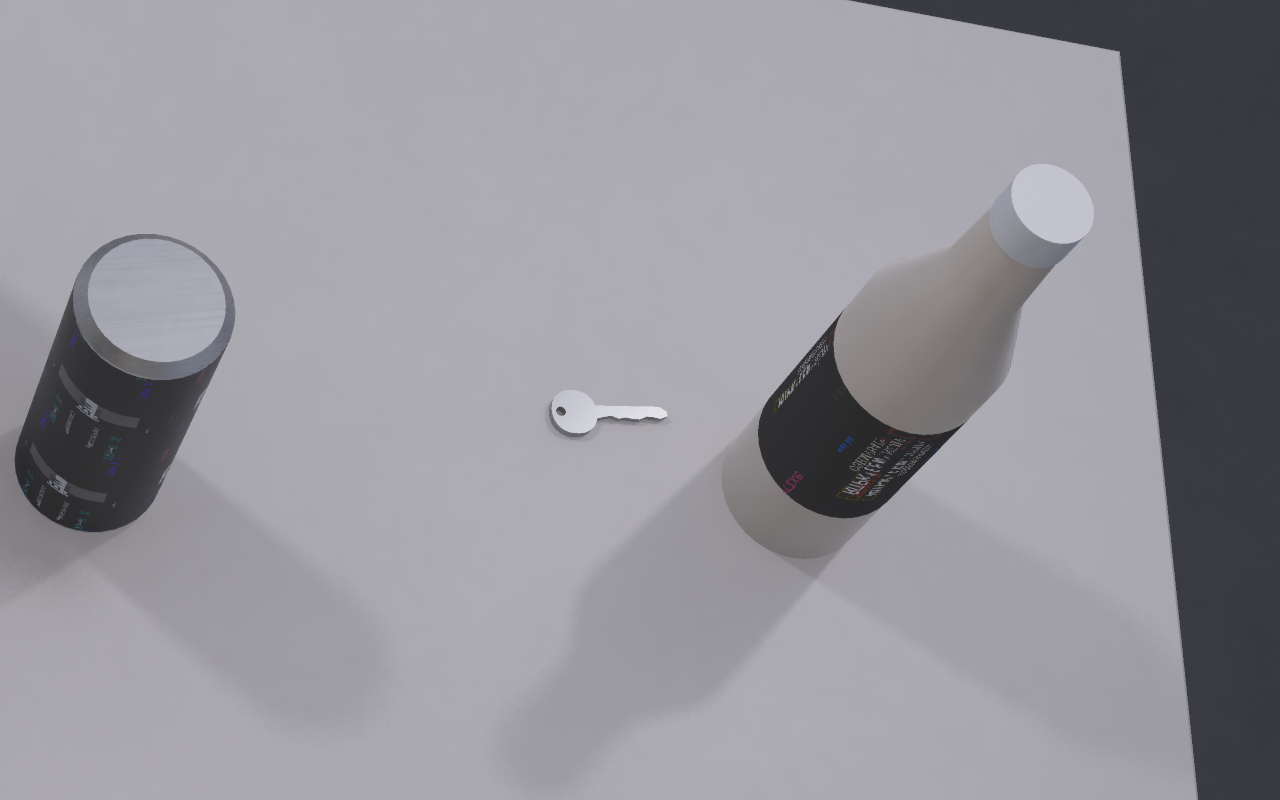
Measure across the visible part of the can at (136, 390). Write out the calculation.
Physical size ≈ 5.2 cm
Opposite edges: (50, 350), (192, 416)
Size in pixels = √((192 - 50)² + (416 - 350)²) = 157 px
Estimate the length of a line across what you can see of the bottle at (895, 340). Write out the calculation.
Physical size ≈ 5.9 cm
Opposite edges: (853, 299), (972, 414)
Size in pixels = √((972 - 853)² + (414 - 299)²) = 165 px
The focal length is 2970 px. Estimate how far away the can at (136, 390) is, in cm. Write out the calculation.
Distance = focal length · physical size / size in pixels = 2970 · 5.2 / 157 = 98.4 cm
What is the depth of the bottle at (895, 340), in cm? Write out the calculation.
Distance = focal length · physical size / size in pixels = 2970 · 5.9 / 165 = 106.2 cm
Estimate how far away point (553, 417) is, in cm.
114.3
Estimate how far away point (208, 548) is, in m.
1.075
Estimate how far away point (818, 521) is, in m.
1.126
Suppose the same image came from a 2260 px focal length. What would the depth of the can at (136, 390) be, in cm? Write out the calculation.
Distance = focal length · physical size / size in pixels = 2260 · 5.2 / 157 = 74.9 cm
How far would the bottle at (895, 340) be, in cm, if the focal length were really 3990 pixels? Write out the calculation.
Distance = focal length · physical size / size in pixels = 3990 · 5.9 / 165 = 142.7 cm
